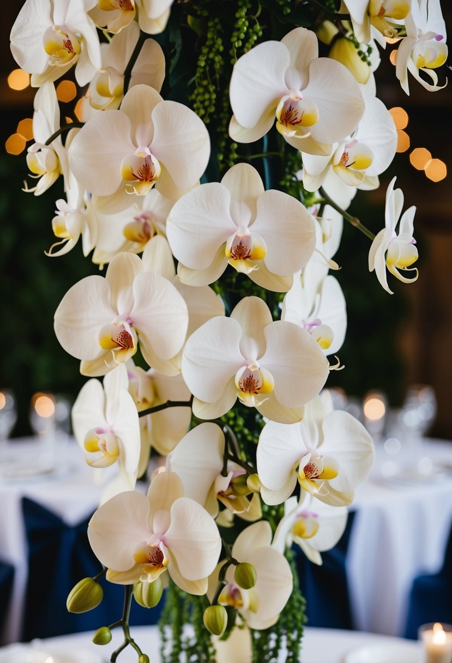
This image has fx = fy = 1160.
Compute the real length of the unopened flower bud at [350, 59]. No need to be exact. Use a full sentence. In the real world, the longest dimension of the unopened flower bud at [350, 59] is about 4 cm.
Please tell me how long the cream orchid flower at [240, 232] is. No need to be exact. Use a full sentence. The overall length of the cream orchid flower at [240, 232] works out to 10 cm.
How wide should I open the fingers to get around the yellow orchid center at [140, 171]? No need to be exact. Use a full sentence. For the yellow orchid center at [140, 171], the width is 3 cm.
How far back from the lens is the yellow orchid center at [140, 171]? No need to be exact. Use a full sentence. The distance from the camera to the yellow orchid center at [140, 171] is 80 cm.
